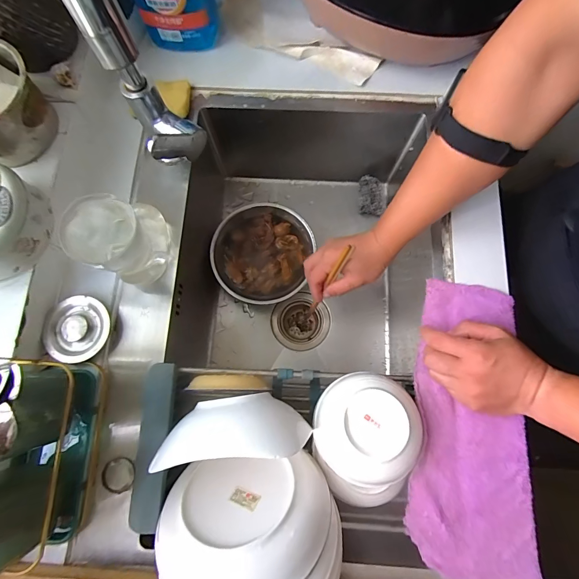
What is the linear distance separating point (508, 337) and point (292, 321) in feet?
1.279

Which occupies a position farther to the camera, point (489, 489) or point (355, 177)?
point (355, 177)

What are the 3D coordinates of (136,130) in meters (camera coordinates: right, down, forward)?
(-0.244, -0.254, 0.540)

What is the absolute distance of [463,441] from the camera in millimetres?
401

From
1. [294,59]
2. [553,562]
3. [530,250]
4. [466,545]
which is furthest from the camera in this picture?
[553,562]

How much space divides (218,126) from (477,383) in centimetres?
53.4

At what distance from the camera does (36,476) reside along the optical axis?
35.2 centimetres

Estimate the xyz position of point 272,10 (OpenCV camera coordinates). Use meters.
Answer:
(-0.027, -0.453, 0.548)

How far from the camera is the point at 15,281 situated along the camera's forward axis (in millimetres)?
407

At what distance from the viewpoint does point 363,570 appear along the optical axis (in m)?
0.386

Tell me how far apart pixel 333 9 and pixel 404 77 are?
5.67 inches

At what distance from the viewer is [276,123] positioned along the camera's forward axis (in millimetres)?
558

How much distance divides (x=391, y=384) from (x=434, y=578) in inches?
8.71

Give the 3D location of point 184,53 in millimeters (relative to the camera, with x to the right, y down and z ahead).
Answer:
(-169, -379, 543)

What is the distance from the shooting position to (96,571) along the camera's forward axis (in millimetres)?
370

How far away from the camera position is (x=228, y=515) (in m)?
0.360

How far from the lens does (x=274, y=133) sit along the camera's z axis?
58.1cm

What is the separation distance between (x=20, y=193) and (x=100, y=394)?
0.829 feet

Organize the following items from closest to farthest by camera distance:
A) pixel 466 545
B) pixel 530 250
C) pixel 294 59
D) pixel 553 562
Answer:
1. pixel 466 545
2. pixel 530 250
3. pixel 294 59
4. pixel 553 562

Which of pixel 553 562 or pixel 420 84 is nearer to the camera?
pixel 420 84

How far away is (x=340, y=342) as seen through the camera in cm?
62.7

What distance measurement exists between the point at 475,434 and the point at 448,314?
0.475 ft

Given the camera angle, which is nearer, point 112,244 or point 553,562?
point 112,244
